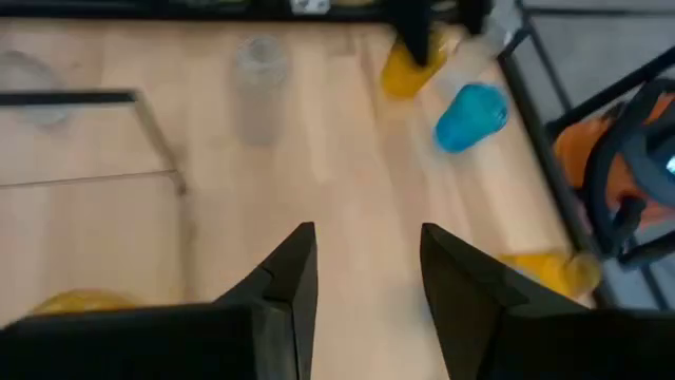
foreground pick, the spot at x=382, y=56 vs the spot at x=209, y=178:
spot at x=209, y=178
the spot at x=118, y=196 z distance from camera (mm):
325
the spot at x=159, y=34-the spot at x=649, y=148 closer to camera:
spot at x=159, y=34
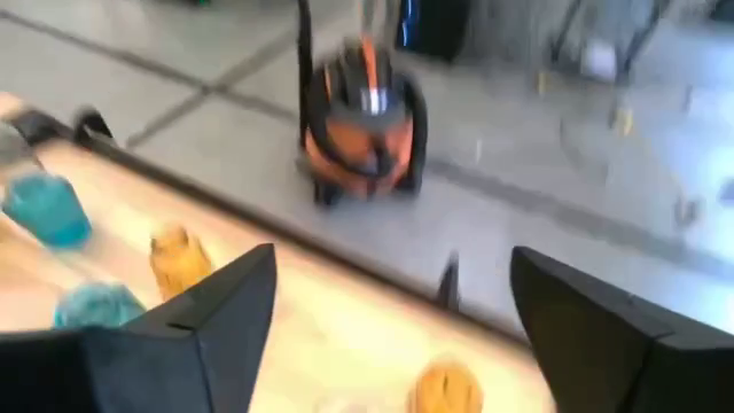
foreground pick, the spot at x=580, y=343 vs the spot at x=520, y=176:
spot at x=580, y=343
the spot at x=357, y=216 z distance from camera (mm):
1655
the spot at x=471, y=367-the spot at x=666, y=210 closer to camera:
spot at x=471, y=367
